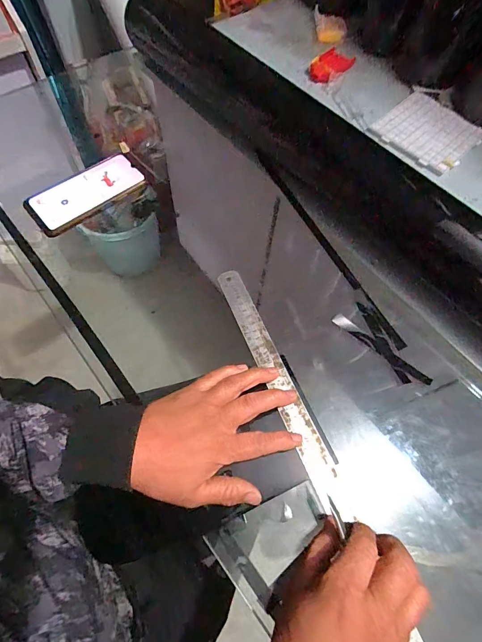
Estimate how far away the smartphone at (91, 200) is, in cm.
50.2
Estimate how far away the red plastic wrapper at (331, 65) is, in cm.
64.5
